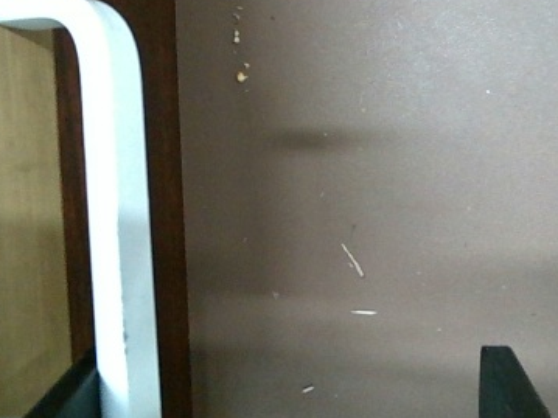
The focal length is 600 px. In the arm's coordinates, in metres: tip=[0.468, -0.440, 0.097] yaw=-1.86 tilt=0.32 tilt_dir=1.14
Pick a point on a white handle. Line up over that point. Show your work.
White handle: pixel (34, 8)
Spot straight below the gripper: (395, 263)
Offset right in the image ≈ -0.052 m
Offset up in the image ≈ 0.093 m
Image right, in the arm's axes = (cos(yaw), sin(yaw)) = (cos(-1.86), sin(-1.86)) = (-0.285, -0.958)
Image up, in the arm's axes = (-sin(yaw), cos(yaw)) = (0.958, -0.285)
Move = offset right × image right + offset up × image up = -0.052 × (-0.285, -0.958) + 0.093 × (0.958, -0.285) = (0.104, 0.023) m
Target = tip + move = (0.468, -0.440) + (0.104, 0.023) = (0.572, -0.417) m
Length of the move = √(0.104² + 0.023²) = 0.107 m
Already lined up (within 0.02 m)? 0.107 ≥ 0.02, so no
